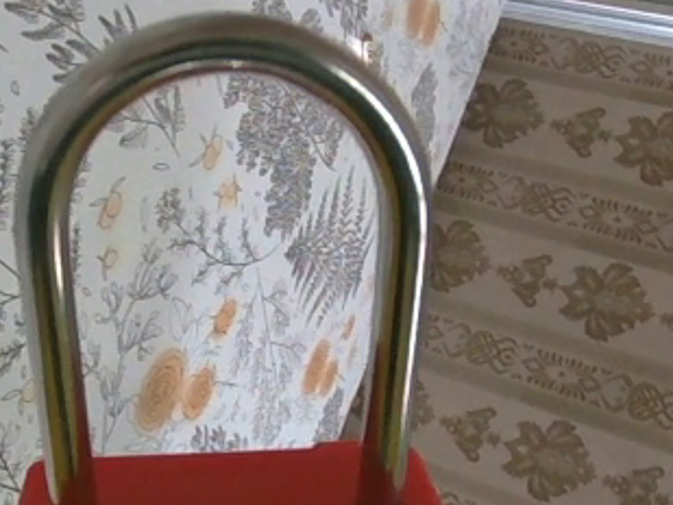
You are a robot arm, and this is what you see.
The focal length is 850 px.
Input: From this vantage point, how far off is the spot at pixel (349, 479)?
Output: 8.0 cm, roughly.
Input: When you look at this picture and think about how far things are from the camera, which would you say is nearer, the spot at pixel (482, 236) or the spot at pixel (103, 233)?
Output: It looks like the spot at pixel (103, 233) is nearer.
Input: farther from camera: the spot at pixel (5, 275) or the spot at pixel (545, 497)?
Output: The spot at pixel (545, 497) lies farther out.
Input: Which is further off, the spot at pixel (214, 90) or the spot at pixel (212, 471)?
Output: My answer is the spot at pixel (214, 90).
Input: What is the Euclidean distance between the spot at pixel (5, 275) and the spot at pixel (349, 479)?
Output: 19.4 cm
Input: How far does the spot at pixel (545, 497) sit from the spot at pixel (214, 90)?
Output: Close to 49.9 cm.
